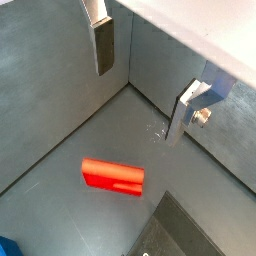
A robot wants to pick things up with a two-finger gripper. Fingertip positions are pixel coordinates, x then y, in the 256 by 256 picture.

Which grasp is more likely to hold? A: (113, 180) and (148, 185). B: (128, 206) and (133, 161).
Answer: B

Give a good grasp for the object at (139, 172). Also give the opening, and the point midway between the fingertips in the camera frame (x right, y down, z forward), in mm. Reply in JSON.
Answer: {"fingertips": [[108, 198], [115, 161]], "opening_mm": 53, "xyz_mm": [-22, 65, 273]}

